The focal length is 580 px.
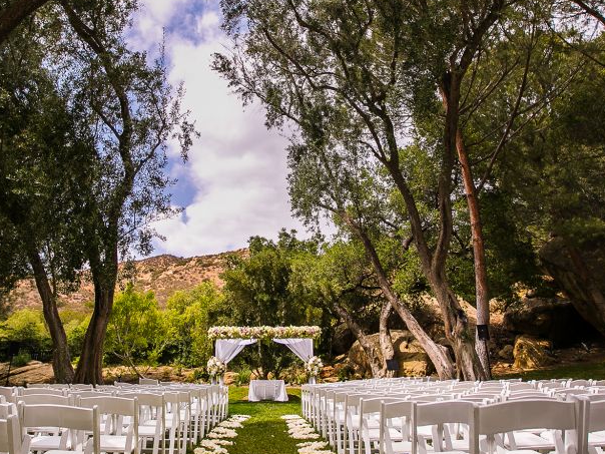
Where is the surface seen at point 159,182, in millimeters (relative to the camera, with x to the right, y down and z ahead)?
(-3316, -1026, 13266)

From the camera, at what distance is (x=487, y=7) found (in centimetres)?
1189

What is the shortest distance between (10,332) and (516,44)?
28.4 m

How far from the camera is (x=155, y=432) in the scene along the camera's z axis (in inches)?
240

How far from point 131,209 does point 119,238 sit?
69 cm

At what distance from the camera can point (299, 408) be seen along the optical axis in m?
16.8

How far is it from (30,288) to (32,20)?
8181 millimetres

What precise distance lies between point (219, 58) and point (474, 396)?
11775mm

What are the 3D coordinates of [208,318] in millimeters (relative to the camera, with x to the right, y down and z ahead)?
(-4592, 4416, 28418)

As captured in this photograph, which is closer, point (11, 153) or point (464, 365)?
point (11, 153)

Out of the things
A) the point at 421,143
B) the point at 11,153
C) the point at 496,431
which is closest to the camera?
the point at 496,431

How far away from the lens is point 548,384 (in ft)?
22.3

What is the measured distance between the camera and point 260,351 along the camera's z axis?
22.7 meters

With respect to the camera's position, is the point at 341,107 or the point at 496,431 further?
the point at 341,107

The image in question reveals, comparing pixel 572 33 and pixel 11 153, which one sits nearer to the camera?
pixel 11 153

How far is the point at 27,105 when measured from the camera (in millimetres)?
11182

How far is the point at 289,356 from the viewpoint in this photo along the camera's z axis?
2350 cm

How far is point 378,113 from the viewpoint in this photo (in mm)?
13261

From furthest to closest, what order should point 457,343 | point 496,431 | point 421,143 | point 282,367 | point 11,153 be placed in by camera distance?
point 282,367
point 421,143
point 457,343
point 11,153
point 496,431

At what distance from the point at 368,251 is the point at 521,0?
739 cm

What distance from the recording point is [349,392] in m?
6.69

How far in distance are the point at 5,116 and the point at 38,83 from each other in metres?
1.22

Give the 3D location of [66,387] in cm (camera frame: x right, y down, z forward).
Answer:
(-275, 186, 674)
